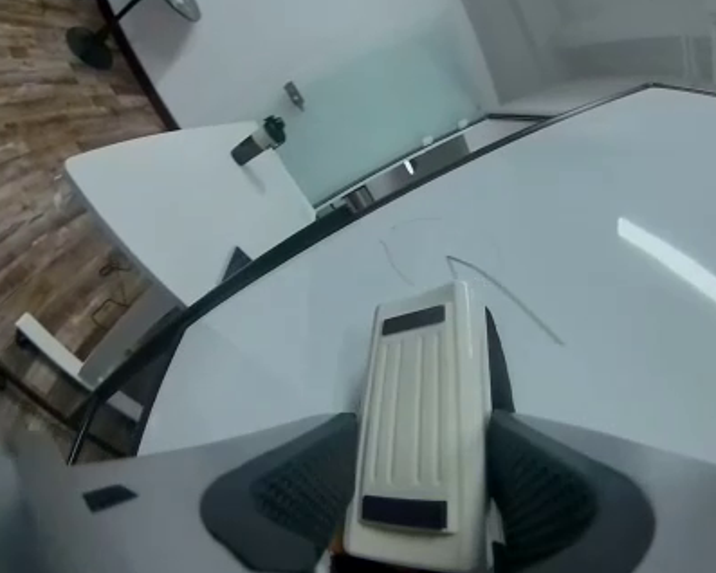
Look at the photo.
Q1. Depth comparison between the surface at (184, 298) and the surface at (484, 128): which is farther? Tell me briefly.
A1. Probably the surface at (484, 128).

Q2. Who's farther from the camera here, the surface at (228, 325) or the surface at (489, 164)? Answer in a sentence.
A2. The surface at (228, 325) lies farther out.

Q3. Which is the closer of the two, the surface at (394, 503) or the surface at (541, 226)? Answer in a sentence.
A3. The surface at (394, 503) is closer.

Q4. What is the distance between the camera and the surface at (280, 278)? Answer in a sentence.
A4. The camera is 33.6 cm from the surface at (280, 278).

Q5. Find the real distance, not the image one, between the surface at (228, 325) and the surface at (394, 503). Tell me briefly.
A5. Straight line: 29.9 cm.

